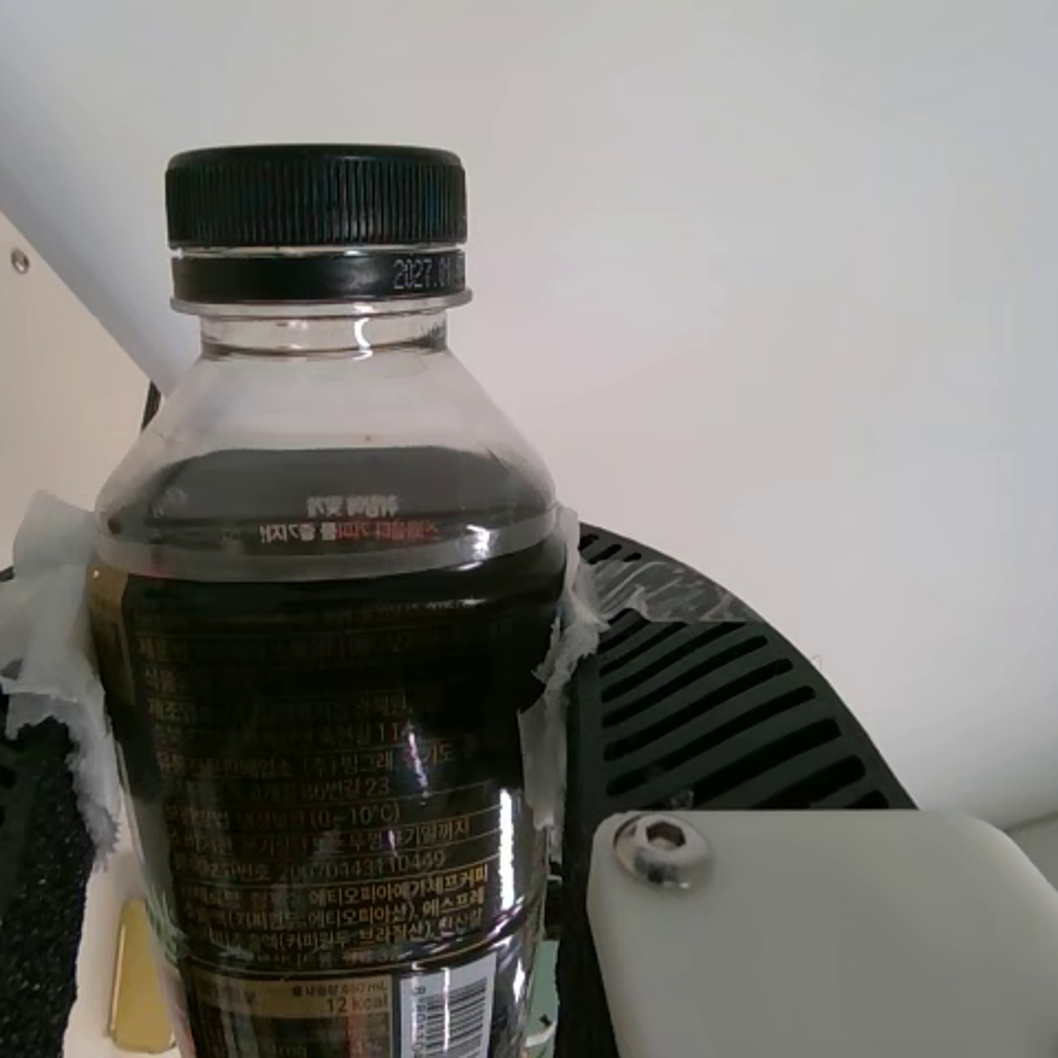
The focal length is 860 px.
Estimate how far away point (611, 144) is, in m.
0.48
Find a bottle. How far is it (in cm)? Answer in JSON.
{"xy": [327, 578], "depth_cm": 8.8}
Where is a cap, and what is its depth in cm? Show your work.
Pixel: (296, 221)
Edges: (314, 146), (318, 301)
Span in pixels = √((318 - 314)² + (301 - 146)²) = 155 px
Actual span ≈ 1.6 cm
Distance from the camera = focal length × actual span / span in pixels = 860 × 1.6 / 155 = 8.9 cm
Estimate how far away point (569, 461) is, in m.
0.69
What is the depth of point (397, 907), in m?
0.10
